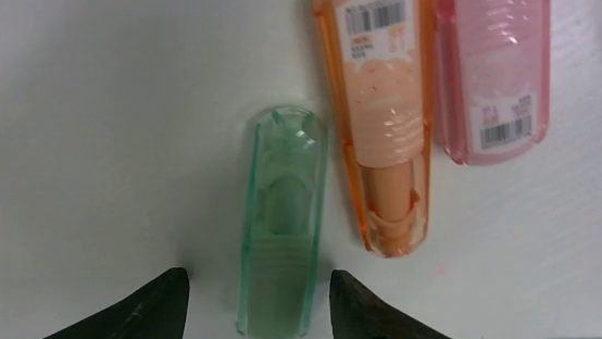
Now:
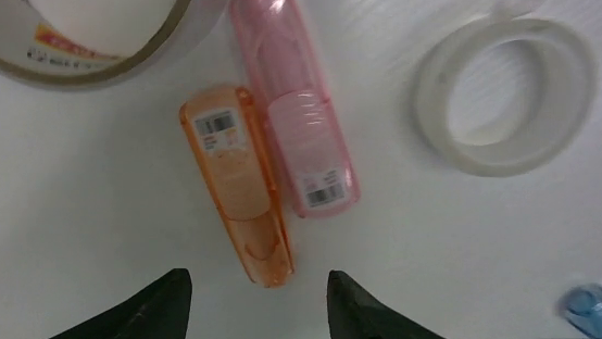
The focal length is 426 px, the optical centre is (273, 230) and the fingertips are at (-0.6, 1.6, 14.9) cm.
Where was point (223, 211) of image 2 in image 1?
[353, 154]
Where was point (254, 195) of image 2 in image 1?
[406, 131]
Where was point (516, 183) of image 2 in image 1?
out of view
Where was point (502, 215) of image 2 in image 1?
out of view
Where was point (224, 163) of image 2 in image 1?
[375, 81]
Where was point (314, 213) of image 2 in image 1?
[480, 158]
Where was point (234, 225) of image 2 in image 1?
[362, 174]
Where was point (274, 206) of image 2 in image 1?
[425, 148]
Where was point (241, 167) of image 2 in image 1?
[399, 89]
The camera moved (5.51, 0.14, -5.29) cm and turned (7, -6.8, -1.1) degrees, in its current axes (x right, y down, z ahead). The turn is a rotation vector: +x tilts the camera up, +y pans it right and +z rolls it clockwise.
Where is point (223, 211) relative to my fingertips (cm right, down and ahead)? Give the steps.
Match in image 1: (353, 154)
Lens distortion: small
Corrected for the turn = (353, 154) rotated by (-7, 6.8, 1.1) degrees = (406, 207)
Parallax in x = 406 - 223 = 183 px
Pixels from centre = 406 - 273 = 133 px
Depth = (focal length · move right - pixels from centre · move ahead) / parallax = (426 · 5.51 - 133 · (-5.29)) / 183 = (2347.26 - (-703.57)) / 183 = 3050.83 / 183 = 16.7 cm
Right of the camera = (x - centre x) · depth / focal length = (223 - 273) · 16.7 / 426 = -2.0 cm
Down from the camera = (y - centre y) · depth / focal length = (211 - 230) · 16.7 / 426 = -0.7 cm
Offset = (right, down, depth) - fingertips = (-2.0, -0.7, 16.7) - (-0.6, 1.6, 14.9) = (-1.4, -2.3, 1.8) cm
Between the fingers? no
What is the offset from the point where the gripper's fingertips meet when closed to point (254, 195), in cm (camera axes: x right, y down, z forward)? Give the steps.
Match in image 1: (406, 131)
Lens distortion: small
Corrected for the turn = (406, 131) rotated by (-7, 6.8, 1.1) degrees = (462, 185)
Parallax in x = 462 - 254 = 208 px
Pixels from centre = 462 - 273 = 189 px
Depth = (focal length · move right - pixels from centre · move ahead) / parallax = (426 · 5.51 - 189 · (-5.29)) / 208 = (2347.26 - (-999.81)) / 208 = 3347.07 / 208 = 16.1 cm
Right of the camera = (x - centre x) · depth / focal length = (254 - 273) · 16.1 / 426 = -0.7 cm
Down from the camera = (y - centre y) · depth / focal length = (195 - 230) · 16.1 / 426 = -1.3 cm
Offset = (right, down, depth) - fingertips = (-0.7, -1.3, 16.1) - (-0.6, 1.6, 14.9) = (-0.1, -2.9, 1.2) cm
Between the fingers? no
